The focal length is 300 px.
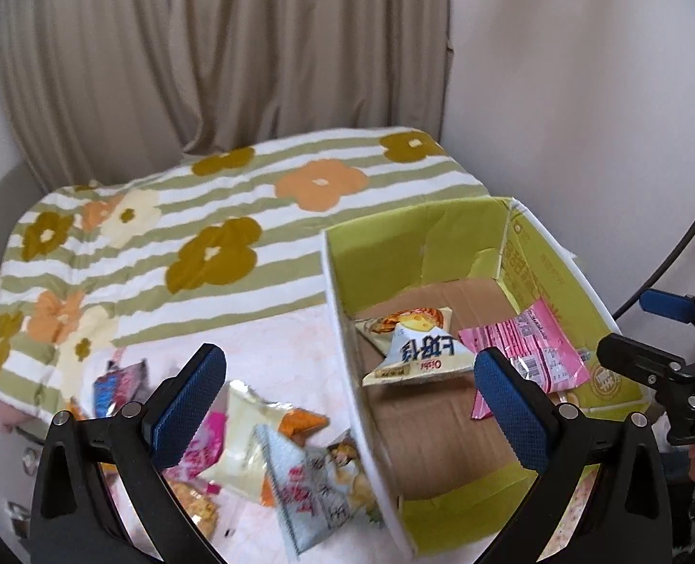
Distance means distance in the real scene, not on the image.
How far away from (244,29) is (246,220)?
0.804 m

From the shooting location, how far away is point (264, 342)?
366 millimetres

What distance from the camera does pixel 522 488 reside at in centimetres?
19.2

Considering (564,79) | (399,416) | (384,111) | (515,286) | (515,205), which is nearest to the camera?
(399,416)

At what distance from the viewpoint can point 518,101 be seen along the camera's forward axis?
74.4cm

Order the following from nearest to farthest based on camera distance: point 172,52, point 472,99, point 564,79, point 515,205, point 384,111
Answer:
point 515,205
point 564,79
point 172,52
point 472,99
point 384,111

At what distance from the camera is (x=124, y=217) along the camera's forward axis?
83.7cm

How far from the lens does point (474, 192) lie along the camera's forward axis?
2.731 feet

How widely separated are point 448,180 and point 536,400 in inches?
36.61

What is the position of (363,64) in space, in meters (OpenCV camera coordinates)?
(0.069, -0.979, 1.066)

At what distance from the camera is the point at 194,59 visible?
0.784 metres

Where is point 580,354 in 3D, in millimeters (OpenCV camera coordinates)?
(251, 83, 240)

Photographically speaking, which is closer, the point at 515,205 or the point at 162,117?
the point at 515,205

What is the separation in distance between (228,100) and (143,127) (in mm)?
451

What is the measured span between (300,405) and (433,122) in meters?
1.399

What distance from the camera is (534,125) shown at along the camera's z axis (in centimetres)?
72.3

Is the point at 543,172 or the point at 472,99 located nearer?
the point at 543,172

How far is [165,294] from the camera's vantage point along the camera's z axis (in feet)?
2.075

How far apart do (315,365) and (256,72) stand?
1210 mm

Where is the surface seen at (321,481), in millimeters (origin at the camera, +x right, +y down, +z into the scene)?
(-20, 156, 191)

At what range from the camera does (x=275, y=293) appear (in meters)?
0.649

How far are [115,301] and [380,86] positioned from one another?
1.349 m

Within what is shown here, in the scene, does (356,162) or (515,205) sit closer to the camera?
(515,205)
